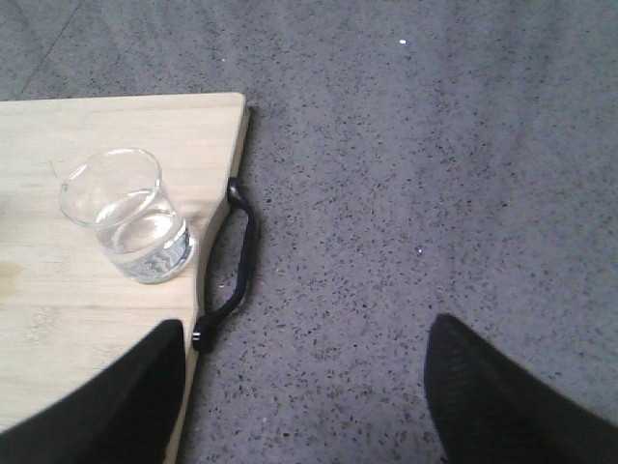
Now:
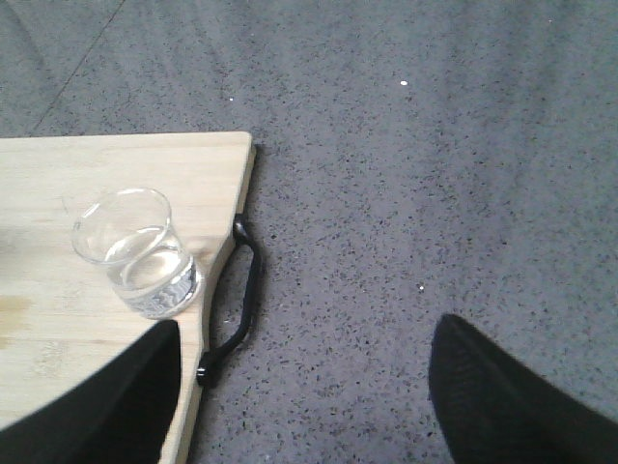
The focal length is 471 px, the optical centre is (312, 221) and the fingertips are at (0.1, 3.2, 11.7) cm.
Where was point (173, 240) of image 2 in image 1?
[165, 203]
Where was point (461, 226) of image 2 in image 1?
[460, 188]
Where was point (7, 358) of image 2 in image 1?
[0, 323]
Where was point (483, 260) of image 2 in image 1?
[482, 222]
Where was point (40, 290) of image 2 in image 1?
[30, 255]
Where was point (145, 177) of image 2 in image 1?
[135, 140]
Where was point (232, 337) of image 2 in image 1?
[227, 302]
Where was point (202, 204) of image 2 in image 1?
[194, 167]
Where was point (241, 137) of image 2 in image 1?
[234, 99]
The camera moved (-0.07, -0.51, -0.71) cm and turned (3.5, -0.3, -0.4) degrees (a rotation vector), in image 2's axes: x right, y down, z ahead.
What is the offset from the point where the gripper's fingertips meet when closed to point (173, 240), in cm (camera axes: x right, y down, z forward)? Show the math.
Same point in image 1: (165, 203)
Lens distortion: small
Corrected for the turn = (165, 203) rotated by (-3.5, 0.3, 0.4) degrees = (168, 231)
Shift in y = 231 - 240 = -9 px, too small to triangulate
Depth ≈ 24.3 cm
Right of the camera = (x - centre x) * depth / focal length = (173 - 312) * 24.3 / 471 = -7.2 cm
Down from the camera = (y - centre y) * depth / focal length = (240 - 221) * 24.3 / 471 = 1.0 cm
Offset = (right, down, depth) - fingertips = (-7.2, 1.0, 24.3) - (0.1, 3.2, 11.7) = (-7.3, -2.2, 12.6) cm
Is that point where the fingertips would close? no
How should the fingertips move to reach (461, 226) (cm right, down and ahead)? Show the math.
Same point in image 1: (460, 188)
Lens distortion: small
Corrected for the turn = (460, 188) rotated by (-3.5, 0.3, 0.4) degrees = (462, 218)
Shift in y = 218 - 226 = -8 px, too small to triangulate
Depth ≈ 30.5 cm
Right of the camera = (x - centre x) * depth / focal length = (461 - 312) * 30.5 / 471 = 9.6 cm
Down from the camera = (y - centre y) * depth / focal length = (226 - 221) * 30.5 / 471 = 0.3 cm
Offset = (right, down, depth) - fingertips = (9.6, 0.3, 30.5) - (0.1, 3.2, 11.7) = (9.5, -2.9, 18.8) cm
Is that point where the fingertips would close? no
